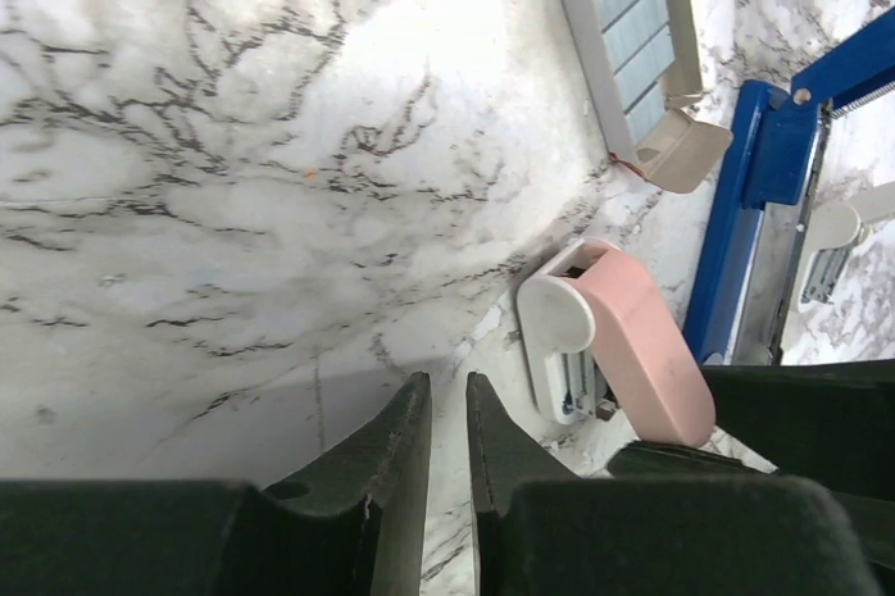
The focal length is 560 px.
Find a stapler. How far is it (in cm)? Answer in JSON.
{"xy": [612, 362], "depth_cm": 15.8}
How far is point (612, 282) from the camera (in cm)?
15.2
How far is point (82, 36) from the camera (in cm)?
8.8
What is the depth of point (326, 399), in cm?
13.7
